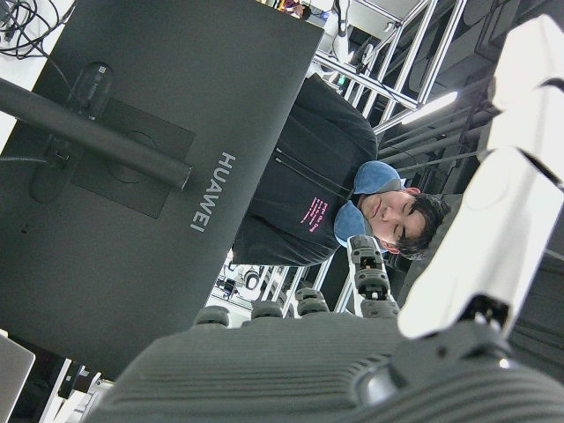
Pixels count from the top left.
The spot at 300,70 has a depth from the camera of 556 millimeters.
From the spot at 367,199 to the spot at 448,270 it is 1110 millimeters.
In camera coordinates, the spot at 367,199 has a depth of 1172 millimeters.
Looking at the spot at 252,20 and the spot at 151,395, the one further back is the spot at 252,20.
